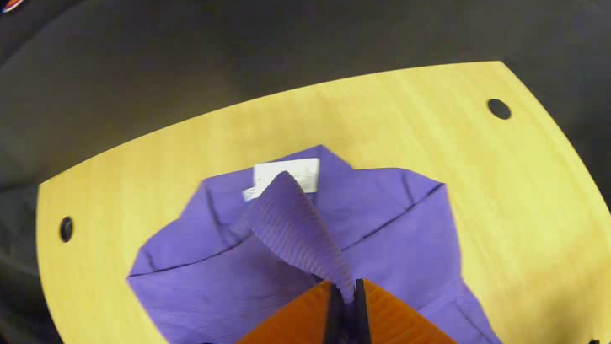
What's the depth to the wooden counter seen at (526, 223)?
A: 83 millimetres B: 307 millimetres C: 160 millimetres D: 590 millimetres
B: 307 millimetres
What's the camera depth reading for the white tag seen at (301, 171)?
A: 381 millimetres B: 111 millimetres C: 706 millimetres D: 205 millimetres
A: 381 millimetres
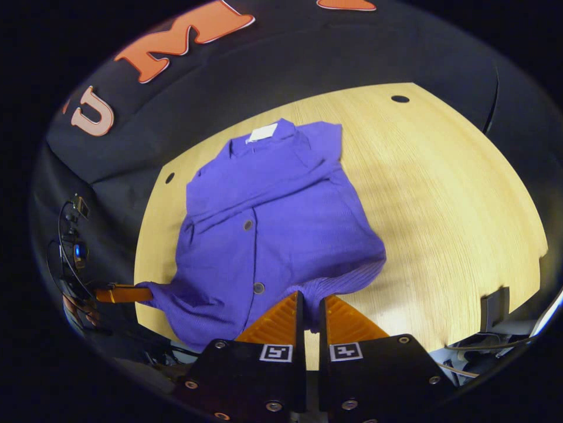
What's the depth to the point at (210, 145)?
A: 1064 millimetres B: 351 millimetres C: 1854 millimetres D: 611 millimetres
D: 611 millimetres
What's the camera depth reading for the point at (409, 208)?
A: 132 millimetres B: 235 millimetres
B: 235 millimetres
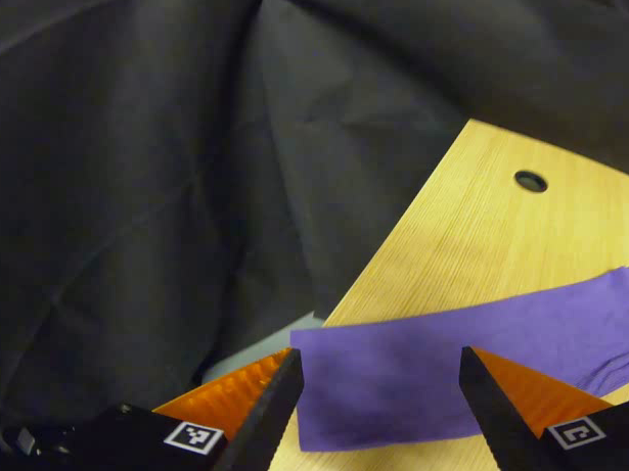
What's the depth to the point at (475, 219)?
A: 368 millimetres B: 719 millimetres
A: 368 millimetres
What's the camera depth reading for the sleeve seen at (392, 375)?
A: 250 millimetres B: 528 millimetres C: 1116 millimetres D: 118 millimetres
A: 250 millimetres
